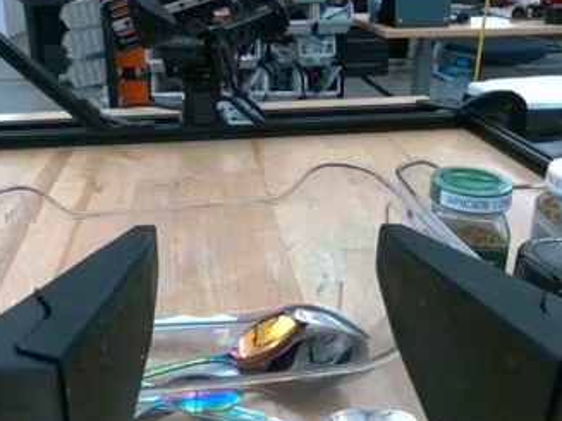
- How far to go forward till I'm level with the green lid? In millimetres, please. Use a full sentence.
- Along where the gripper points, the separation between its tips and the green lid is 253mm.
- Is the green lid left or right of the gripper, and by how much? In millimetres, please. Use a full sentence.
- The left/right gap between the gripper fingers and the green lid measures 159mm right.
